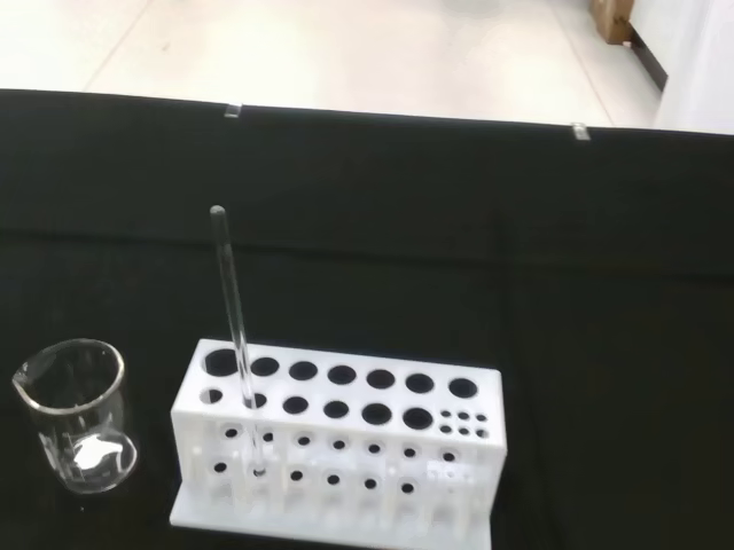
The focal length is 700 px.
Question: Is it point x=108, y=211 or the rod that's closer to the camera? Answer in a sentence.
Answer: When point x=108, y=211 and the rod are compared by distance to the camera, the closer is the rod.

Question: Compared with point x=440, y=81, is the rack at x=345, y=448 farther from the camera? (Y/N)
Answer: N

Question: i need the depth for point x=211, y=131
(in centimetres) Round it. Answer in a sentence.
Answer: In camera coordinates, point x=211, y=131 has a depth of 96 centimeters.

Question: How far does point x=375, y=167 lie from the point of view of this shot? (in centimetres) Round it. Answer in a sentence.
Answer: Seen from the camera, point x=375, y=167 lies at a depth of 91 centimeters.

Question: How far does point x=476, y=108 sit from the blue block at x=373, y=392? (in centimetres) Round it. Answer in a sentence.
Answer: This photo doesn't show any blue block.

